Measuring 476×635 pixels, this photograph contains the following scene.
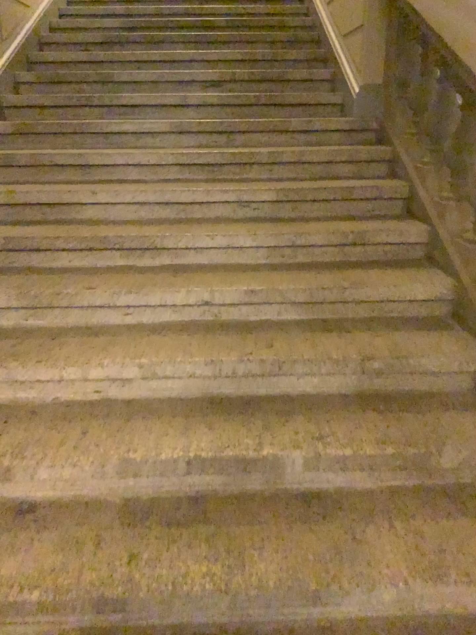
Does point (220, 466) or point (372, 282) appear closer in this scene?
point (220, 466)

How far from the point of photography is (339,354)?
189cm

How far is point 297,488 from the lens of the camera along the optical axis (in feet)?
5.30

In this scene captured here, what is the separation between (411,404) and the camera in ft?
6.04

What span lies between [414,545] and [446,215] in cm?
149

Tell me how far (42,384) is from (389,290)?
4.48 feet

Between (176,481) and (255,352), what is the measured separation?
21.3 inches

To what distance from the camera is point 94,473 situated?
1573 millimetres

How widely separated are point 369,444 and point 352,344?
16.0 inches

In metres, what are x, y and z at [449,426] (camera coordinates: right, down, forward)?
(0.69, 0.38, 1.72)

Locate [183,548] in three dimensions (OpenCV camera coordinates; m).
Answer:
(-0.15, 0.65, 1.43)

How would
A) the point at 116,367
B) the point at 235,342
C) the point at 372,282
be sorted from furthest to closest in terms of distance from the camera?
the point at 372,282 → the point at 235,342 → the point at 116,367

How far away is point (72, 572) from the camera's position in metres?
1.36

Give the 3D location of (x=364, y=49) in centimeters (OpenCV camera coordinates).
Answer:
(76, -156, 313)

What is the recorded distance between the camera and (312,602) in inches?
51.6

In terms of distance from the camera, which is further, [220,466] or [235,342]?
[235,342]

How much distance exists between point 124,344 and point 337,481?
2.94 feet

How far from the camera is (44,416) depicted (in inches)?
69.8

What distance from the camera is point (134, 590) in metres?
1.32

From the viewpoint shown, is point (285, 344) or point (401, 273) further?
point (401, 273)

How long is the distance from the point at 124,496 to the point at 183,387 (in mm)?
415

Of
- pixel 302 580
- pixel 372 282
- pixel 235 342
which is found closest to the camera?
pixel 302 580

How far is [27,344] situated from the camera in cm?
196
